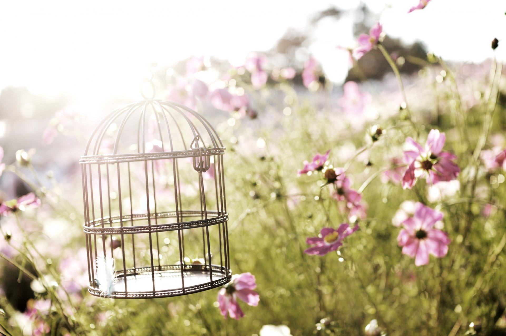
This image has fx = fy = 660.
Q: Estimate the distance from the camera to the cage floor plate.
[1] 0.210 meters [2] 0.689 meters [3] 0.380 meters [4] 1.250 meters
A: [2]
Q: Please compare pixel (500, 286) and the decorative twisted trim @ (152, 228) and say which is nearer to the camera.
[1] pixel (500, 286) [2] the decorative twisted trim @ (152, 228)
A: [2]
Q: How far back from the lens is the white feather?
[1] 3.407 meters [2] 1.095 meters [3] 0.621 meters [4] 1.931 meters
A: [3]
